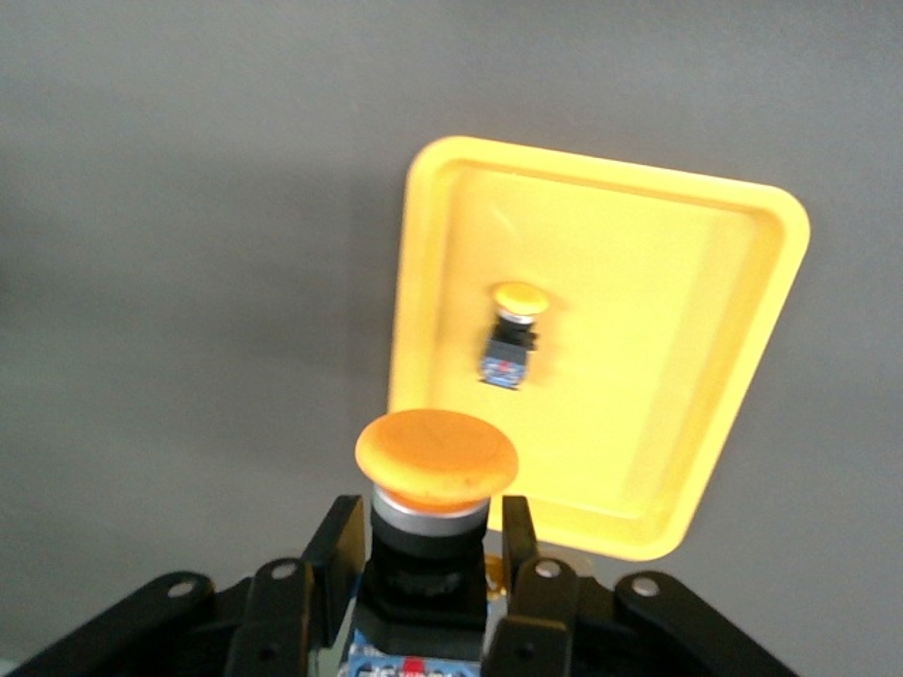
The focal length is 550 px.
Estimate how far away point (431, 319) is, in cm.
44.2
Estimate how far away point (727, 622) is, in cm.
9.7
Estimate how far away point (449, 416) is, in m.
0.146
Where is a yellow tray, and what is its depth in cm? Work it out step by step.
Pixel: (666, 268)
Edges: (395, 323), (749, 381)
Span in the image = sqrt((749 - 395)**2 + (381 - 323)**2) = 359 px
Real span ~ 26.5 cm
Depth = focal length * real span / span in the image = 550 * 26.5 / 359 = 40.6 cm
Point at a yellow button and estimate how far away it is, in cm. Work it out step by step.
Pixel: (440, 461)
Edges: (357, 460), (517, 460)
Span in the image = 517 - 357 = 160 px
Real span ~ 3.7 cm
Depth = focal length * real span / span in the image = 550 * 3.7 / 160 = 12.7 cm
